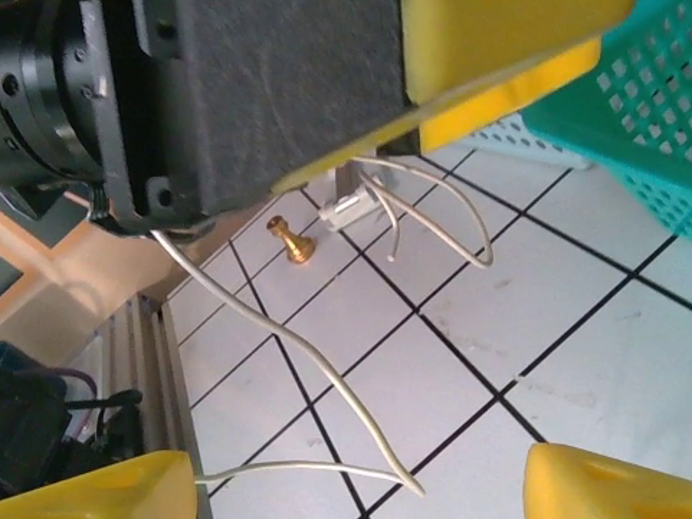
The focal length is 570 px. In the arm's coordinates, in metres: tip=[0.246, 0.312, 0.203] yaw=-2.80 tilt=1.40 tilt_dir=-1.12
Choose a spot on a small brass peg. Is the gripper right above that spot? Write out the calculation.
Small brass peg: pixel (297, 245)
Going straight down, the gripper lands: below the image
Gap right in the image ≈ -0.161 m
Gap up in the image ≈ 0.369 m
Image right, in the arm's axes = (cos(yaw), sin(yaw)) = (cos(-2.80), sin(-2.80)) = (-0.942, -0.335)
Image up, in the arm's axes = (-sin(yaw), cos(yaw)) = (0.335, -0.942)
Move = gap right × image right + gap up × image up = -0.161 × (-0.942, -0.335) + 0.369 × (0.335, -0.942) = (0.275, -0.294) m
Goal = tip + move = (0.246, 0.312) + (0.275, -0.294) = (0.521, 0.018) m
Distance to move = √(0.275² + (-0.294)²) = 0.403 m
Lined up (within 0.02 m)? 0.403 ≥ 0.02, so no
